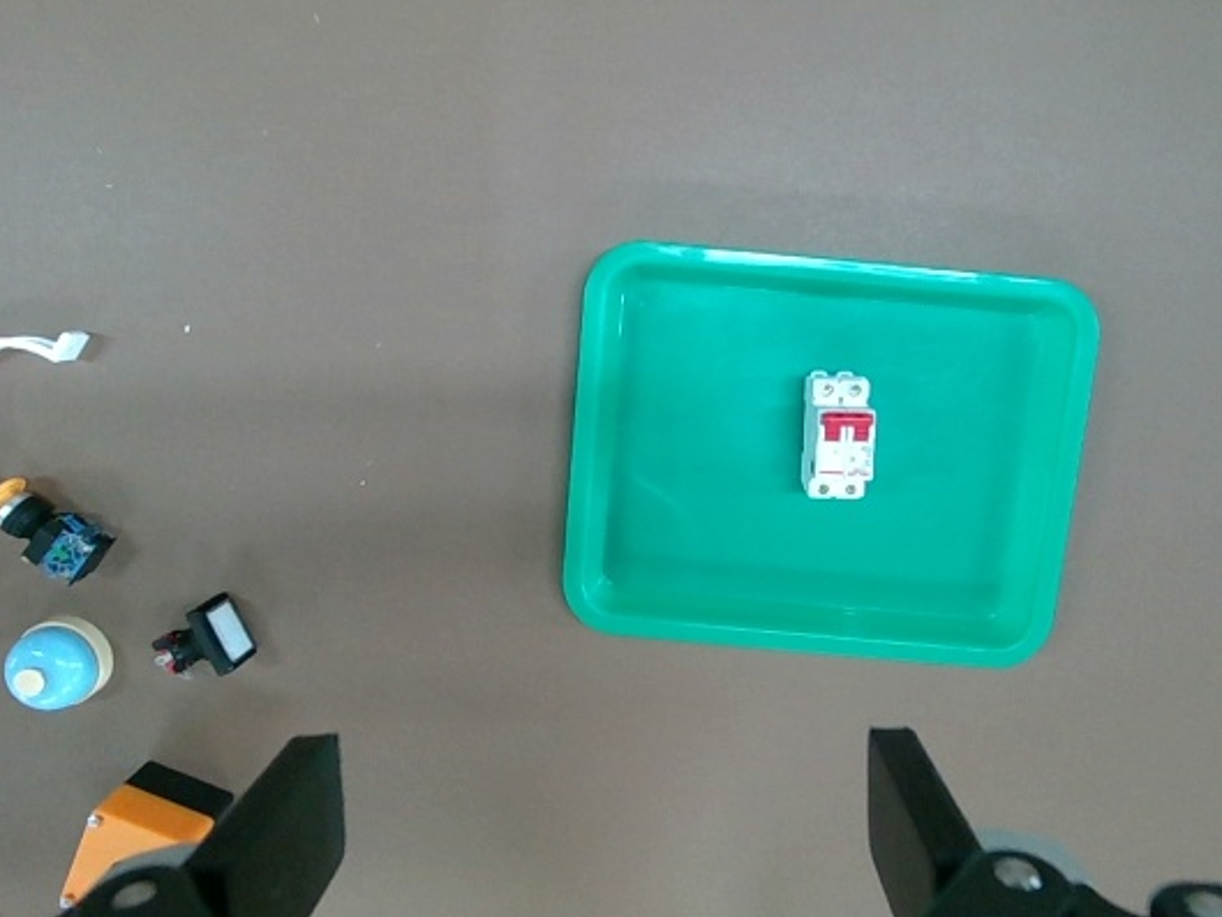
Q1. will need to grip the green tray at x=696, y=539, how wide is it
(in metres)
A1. Close to 0.329 m.

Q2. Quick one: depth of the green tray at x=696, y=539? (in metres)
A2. I'd say 0.622 m.

